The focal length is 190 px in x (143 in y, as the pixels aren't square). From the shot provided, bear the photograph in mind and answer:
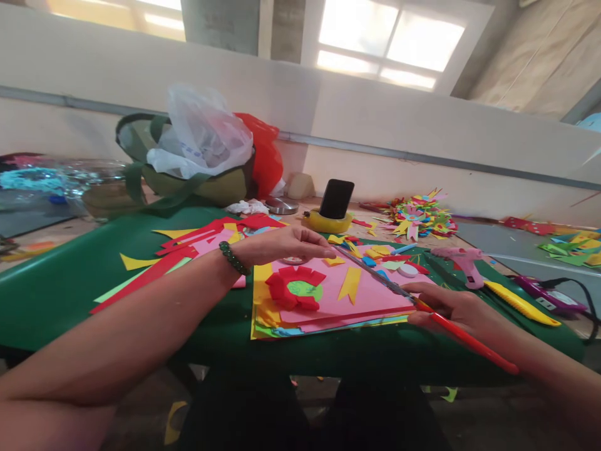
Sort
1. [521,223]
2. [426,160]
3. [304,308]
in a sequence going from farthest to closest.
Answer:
[521,223], [426,160], [304,308]

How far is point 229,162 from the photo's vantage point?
1.443 feet

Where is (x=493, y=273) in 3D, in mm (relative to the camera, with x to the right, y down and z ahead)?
(472, 156, 445)

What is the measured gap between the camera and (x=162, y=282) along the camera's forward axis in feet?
0.648

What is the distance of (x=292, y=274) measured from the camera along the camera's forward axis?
0.335m

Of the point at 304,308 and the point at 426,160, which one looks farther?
the point at 426,160

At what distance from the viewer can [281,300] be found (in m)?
0.275

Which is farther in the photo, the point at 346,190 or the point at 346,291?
the point at 346,190

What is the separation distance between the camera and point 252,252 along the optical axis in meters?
0.225

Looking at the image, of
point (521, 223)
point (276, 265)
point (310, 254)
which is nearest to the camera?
point (310, 254)

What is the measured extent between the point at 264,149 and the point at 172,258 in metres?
0.371

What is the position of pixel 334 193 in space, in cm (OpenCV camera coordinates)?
(9.4, -11.6, 53.6)

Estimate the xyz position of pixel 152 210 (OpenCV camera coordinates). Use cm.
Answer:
(-29.2, -3.8, 40.5)

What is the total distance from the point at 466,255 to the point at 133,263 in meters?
0.602

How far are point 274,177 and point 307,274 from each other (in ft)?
1.370

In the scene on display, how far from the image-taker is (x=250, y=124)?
1.361ft

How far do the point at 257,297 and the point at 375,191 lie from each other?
67.8cm

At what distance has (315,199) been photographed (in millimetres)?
760

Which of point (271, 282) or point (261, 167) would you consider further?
point (261, 167)

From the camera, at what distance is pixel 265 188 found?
662 mm

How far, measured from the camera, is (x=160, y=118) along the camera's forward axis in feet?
1.527

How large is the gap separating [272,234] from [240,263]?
5.6cm

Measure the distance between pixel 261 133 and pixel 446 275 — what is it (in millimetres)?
576
